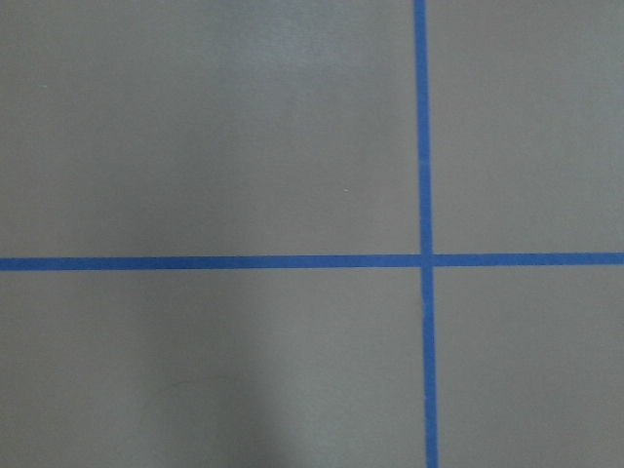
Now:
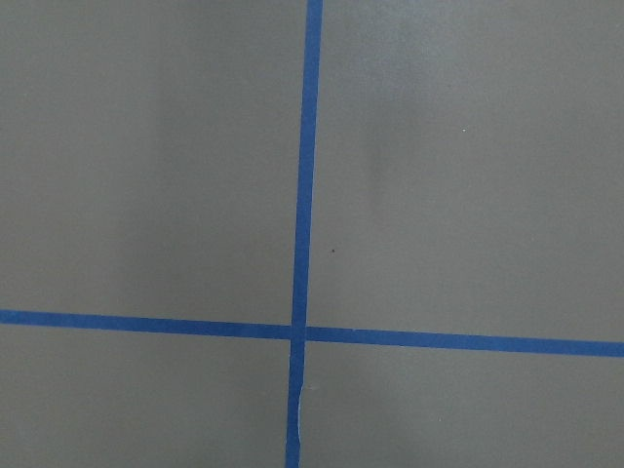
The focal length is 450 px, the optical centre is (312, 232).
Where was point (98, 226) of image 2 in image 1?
out of view
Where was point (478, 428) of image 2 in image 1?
[78, 341]
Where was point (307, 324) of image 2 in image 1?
out of view
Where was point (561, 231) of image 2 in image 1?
[136, 167]
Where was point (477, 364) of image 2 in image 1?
[73, 283]
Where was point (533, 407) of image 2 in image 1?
[125, 318]
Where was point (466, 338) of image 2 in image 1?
[63, 262]
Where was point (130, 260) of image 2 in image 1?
out of view
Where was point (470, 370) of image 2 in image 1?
[68, 290]
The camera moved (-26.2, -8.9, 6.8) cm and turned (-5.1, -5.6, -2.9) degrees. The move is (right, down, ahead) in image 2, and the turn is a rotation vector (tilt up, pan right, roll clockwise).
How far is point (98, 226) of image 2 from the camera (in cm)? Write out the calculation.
In image 1: out of view, so can't triangulate
Depth ≈ 30.7 cm
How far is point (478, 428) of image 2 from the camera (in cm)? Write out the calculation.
In image 1: (78, 341)
Lens distortion: small
With the camera's turn undone = (78, 341) rotated by (5.1, 5.6, 2.9) degrees = (131, 285)
Shift in x = 131 - 478 = -347 px
Pixels from centre = 131 - 312 = -181 px
Depth = (focal length × move right - pixels from centre × move ahead) / shift = (450 × (-26.2) - (-181) × 6.8) / (-347) = (-11790 - (-1230.8)) / (-347) = -10559.2 / (-347) = 30.4 cm
